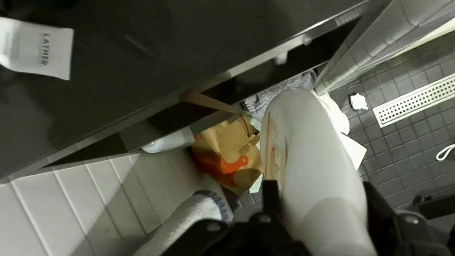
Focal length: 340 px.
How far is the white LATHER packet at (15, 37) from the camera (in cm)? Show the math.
Physical size ≈ 4.7 cm
Opposite edges: (10, 70), (19, 20)
Size in the image = sqrt((19 - 10)^2 + (70 - 20)^2) = 51 px
Depth = focal length * physical size / size in the image = 340 * 4.7 / 51 = 31.3 cm
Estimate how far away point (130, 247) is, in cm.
57.1
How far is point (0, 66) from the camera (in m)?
0.337
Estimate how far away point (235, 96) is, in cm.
60.9
